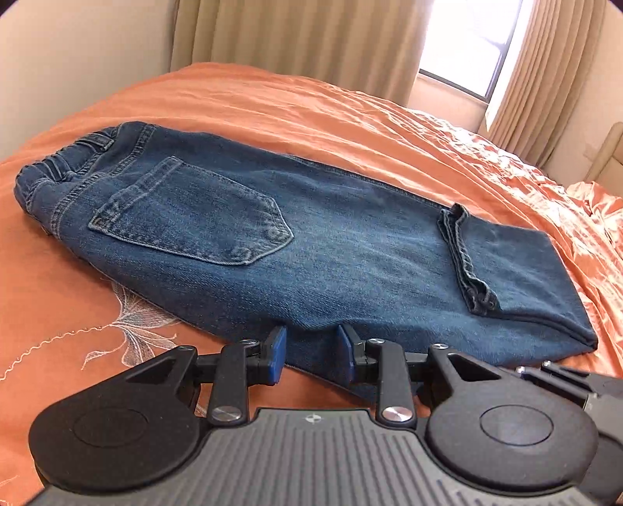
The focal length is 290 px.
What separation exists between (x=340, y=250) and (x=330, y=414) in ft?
0.65

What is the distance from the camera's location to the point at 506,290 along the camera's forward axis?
27.6cm

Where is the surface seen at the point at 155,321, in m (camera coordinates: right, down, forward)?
(-0.103, 0.040, 0.169)

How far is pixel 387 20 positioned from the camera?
42.96 inches

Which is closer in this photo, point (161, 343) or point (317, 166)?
point (161, 343)

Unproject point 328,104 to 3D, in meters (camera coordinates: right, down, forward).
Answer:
(0.041, -0.393, 0.657)

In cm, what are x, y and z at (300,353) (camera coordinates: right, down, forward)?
(-0.7, 5.6, 16.9)

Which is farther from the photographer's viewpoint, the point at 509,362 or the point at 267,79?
the point at 267,79

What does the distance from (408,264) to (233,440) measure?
24.4cm

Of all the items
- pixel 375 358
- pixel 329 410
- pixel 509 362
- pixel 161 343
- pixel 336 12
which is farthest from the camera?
pixel 336 12

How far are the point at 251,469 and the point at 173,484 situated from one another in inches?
0.62

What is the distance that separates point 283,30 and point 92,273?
1.57m

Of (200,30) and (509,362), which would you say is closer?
(509,362)

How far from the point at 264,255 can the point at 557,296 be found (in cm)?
39.0

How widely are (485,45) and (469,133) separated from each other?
1.08 m

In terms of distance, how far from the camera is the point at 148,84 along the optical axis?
56.2 cm

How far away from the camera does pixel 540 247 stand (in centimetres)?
35.7

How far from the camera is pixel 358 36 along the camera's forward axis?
116.6 centimetres

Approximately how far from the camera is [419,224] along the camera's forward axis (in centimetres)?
34.8

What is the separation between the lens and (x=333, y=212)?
0.999 ft

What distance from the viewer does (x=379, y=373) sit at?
8.2 cm

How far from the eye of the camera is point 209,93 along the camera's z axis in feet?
1.76

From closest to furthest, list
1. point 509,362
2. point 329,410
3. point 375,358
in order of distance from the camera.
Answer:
1. point 329,410
2. point 375,358
3. point 509,362
